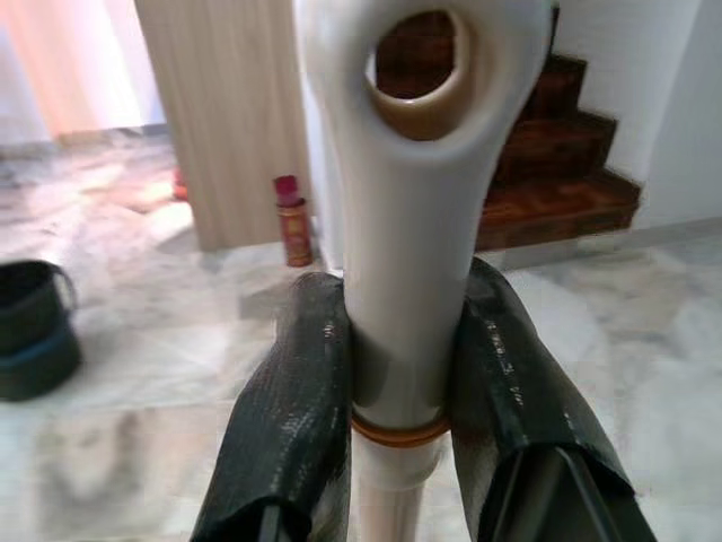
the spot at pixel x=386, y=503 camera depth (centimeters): 11.4
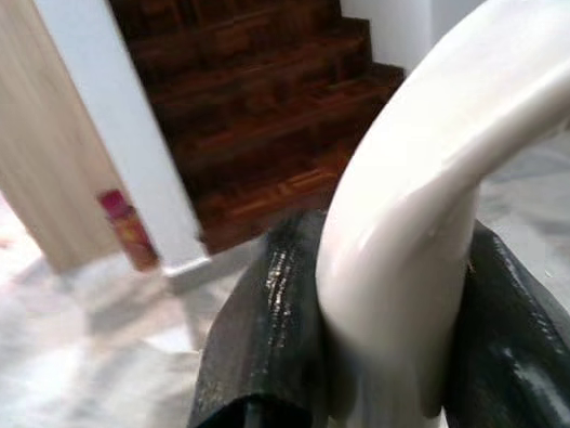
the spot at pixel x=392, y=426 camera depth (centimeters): 6.9
